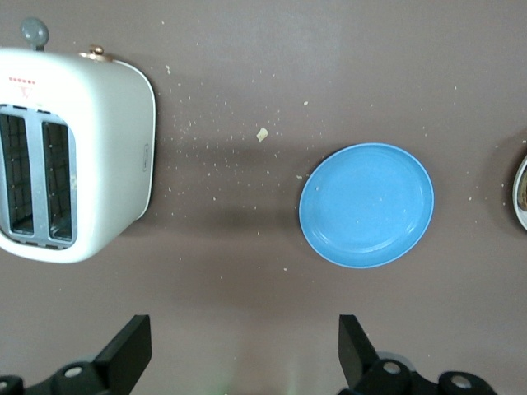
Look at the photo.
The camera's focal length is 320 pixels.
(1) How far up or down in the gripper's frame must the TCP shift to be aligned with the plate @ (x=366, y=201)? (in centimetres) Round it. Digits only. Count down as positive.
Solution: -3
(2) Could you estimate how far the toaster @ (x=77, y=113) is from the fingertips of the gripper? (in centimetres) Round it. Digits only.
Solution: 26
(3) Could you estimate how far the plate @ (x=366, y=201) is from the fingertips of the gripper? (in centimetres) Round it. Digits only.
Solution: 37
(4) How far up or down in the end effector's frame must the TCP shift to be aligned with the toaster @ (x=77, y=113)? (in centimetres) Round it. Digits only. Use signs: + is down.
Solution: -13
